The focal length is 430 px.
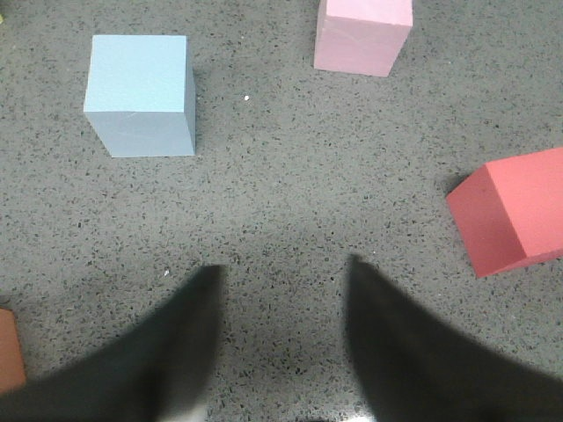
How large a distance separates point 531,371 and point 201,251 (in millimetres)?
246

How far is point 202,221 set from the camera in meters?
0.303

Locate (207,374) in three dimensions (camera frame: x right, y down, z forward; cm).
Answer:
(-1.8, 4.3, 10.3)

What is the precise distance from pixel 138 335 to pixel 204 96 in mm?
284

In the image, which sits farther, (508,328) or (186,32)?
(186,32)

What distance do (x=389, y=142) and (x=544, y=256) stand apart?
0.130 metres

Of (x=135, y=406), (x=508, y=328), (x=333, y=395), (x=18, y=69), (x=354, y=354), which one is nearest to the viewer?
(x=135, y=406)

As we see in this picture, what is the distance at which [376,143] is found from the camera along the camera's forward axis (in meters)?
0.337

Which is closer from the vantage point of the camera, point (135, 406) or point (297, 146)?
point (135, 406)

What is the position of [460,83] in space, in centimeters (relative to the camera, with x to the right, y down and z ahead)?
(15.0, -9.1, 36.4)

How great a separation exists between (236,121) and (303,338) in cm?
16.7

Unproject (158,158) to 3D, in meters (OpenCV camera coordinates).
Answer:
(-0.091, -0.024, 0.319)

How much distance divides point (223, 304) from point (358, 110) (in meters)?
0.183

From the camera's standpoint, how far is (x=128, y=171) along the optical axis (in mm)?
313

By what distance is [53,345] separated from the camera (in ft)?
0.873

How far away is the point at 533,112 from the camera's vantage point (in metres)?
0.358

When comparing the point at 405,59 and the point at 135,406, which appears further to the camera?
the point at 405,59

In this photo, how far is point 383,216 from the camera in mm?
314

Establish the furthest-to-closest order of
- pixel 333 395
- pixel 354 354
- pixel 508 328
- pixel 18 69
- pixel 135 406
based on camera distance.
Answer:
pixel 18 69 > pixel 508 328 > pixel 333 395 > pixel 354 354 > pixel 135 406

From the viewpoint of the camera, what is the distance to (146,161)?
0.318 m

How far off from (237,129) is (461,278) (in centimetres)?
19.4

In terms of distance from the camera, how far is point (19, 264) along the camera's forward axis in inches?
11.14

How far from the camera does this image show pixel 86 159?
315mm
